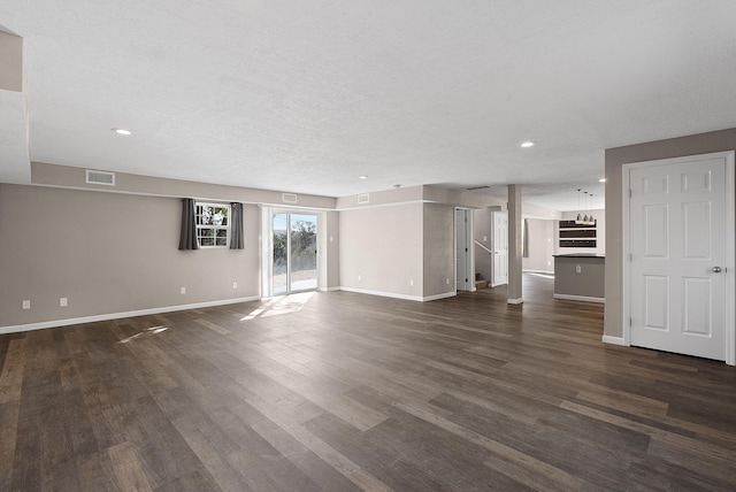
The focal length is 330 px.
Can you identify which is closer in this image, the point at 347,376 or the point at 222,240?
the point at 347,376

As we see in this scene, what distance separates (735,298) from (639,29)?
343cm

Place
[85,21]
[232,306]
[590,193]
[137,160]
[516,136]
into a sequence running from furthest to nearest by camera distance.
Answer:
[590,193], [232,306], [137,160], [516,136], [85,21]

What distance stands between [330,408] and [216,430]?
0.82m

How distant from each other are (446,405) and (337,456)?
41.2 inches

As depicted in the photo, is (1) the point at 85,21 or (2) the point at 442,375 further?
(2) the point at 442,375

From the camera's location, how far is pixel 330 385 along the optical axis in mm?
3037

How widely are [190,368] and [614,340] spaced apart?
5.11m

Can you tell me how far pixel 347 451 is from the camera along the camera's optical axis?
2068 millimetres

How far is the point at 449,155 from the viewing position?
15.5 feet

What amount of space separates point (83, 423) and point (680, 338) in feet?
19.5

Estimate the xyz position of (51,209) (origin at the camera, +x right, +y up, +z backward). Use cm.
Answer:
(-508, 58, -529)

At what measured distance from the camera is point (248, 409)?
8.54 feet

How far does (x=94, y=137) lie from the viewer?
12.5 ft

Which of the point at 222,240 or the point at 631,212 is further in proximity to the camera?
the point at 222,240

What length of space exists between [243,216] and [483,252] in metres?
7.09

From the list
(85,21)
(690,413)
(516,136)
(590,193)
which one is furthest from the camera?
(590,193)

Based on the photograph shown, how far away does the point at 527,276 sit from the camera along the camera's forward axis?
12.3m

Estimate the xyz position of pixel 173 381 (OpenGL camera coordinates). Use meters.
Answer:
(-1.87, -1.29, -3.16)

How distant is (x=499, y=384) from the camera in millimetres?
3039

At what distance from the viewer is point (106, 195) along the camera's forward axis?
5816 mm

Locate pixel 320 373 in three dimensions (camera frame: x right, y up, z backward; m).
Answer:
(-0.48, -1.28, -3.33)

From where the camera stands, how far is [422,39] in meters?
1.99
